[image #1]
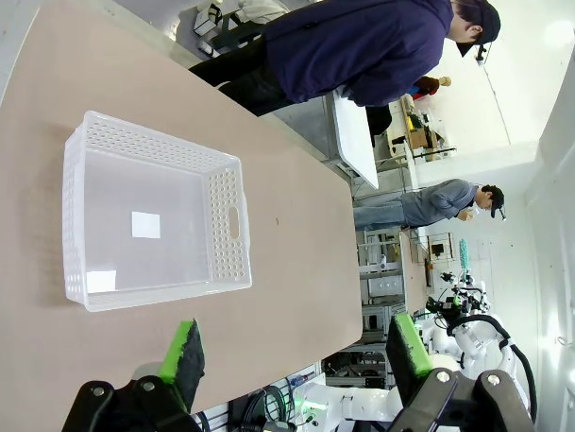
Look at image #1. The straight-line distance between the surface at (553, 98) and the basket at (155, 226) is 163.4 in.
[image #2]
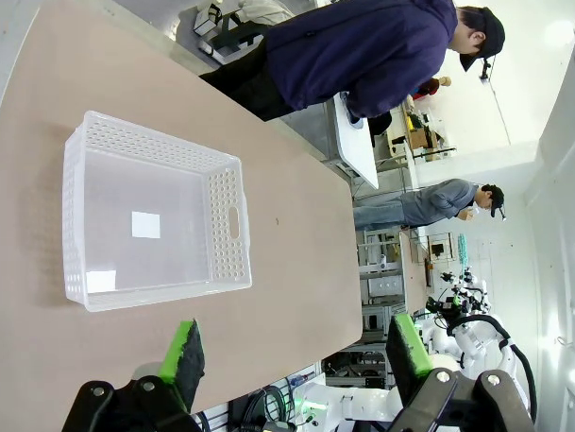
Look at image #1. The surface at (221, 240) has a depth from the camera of 22.0 in.
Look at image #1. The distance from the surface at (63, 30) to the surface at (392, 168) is 167.1 in.
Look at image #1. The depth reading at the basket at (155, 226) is 18.5 in.
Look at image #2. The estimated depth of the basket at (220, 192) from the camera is 22.3 in.
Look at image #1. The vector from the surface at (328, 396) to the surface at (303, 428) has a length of 5.4 in.
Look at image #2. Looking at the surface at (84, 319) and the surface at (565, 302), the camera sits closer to the surface at (84, 319).
